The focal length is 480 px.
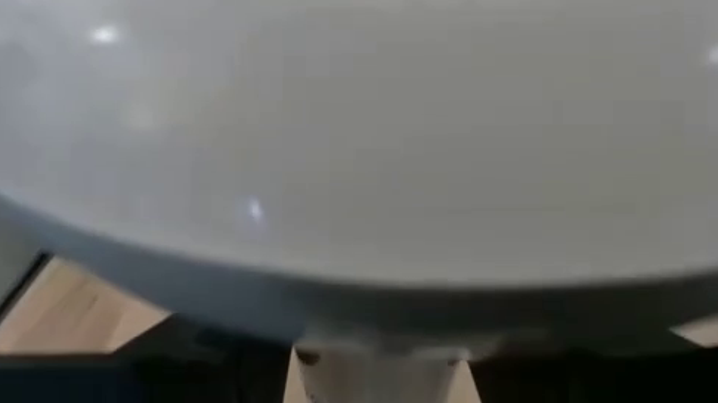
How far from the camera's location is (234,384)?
0.189ft

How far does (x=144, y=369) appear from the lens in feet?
0.12

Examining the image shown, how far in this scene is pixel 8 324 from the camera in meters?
0.35

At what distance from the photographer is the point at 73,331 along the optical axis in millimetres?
342

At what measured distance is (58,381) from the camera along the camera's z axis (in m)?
0.03

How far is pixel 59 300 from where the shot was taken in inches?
14.46

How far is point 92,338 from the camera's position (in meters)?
0.34

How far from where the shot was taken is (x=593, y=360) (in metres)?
0.06

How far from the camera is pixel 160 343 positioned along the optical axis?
0.06 meters
